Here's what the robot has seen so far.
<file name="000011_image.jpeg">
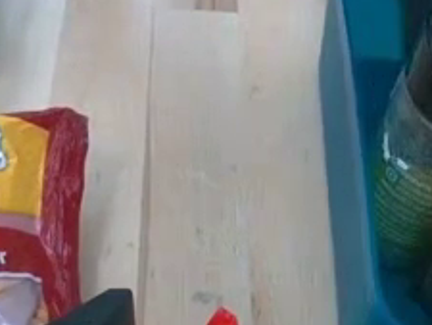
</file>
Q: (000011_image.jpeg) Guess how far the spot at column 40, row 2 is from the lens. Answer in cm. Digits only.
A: 32.4
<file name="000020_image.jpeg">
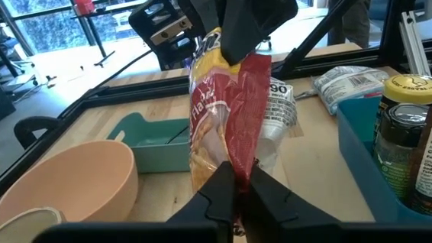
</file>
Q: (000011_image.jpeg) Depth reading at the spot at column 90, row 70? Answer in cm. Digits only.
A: 30.0
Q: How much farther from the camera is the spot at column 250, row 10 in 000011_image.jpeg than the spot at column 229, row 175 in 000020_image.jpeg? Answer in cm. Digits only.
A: 24.4
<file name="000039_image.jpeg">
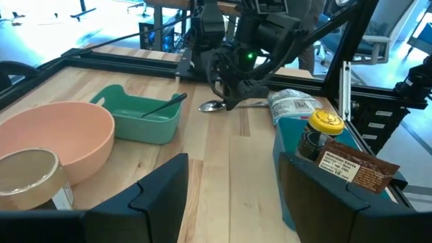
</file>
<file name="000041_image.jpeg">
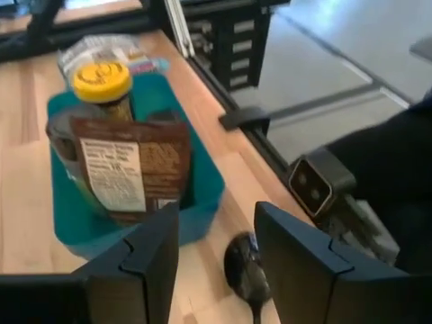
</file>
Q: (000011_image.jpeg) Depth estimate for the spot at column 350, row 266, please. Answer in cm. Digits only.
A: 21.5
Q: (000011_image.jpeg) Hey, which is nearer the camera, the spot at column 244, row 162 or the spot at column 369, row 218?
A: spot at column 369, row 218
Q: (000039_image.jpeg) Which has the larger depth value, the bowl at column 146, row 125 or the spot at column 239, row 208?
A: bowl at column 146, row 125
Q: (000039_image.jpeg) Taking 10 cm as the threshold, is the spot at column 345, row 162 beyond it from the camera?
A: yes
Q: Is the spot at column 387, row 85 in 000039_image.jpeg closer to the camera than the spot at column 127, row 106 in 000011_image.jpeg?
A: no
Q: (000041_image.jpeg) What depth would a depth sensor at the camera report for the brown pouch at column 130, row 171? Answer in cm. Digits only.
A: 20.1
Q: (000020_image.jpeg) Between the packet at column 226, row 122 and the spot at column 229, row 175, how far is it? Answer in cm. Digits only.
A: 2.7
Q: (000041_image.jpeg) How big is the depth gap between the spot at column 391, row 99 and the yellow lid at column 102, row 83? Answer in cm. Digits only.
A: 155.1
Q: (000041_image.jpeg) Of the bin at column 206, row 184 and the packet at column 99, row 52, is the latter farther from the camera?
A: yes
